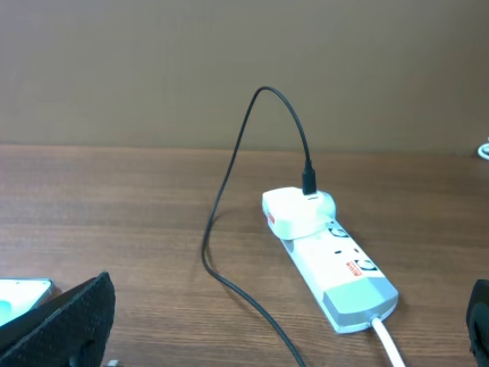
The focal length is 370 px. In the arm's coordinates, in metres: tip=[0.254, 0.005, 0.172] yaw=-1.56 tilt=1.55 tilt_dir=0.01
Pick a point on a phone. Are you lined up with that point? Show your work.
Phone: pixel (3, 298)
Where the gripper would land if it went straight down: below the picture
Gap right in the picture ≈ -0.246 m
Gap up in the picture ≈ 0.163 m
Picture right, in the arm's axes = (cos(yaw), sin(yaw)) = (cos(-1.56), sin(-1.56)) = (0.011, -1.000)
Picture up, in the arm's axes = (-sin(yaw), cos(yaw)) = (1.000, 0.011)
Move = gap right · picture right + gap up · picture up = -0.246 · (0.011, -1.000) + 0.163 · (1.000, 0.011) = (0.160, 0.248) m
Target = tip + move = (0.254, 0.005) + (0.160, 0.248) = (0.414, 0.253) m
Distance to move = √(0.160² + 0.248²) = 0.295 m
Lined up (within 0.02 m)? 0.295 ≥ 0.02, so no
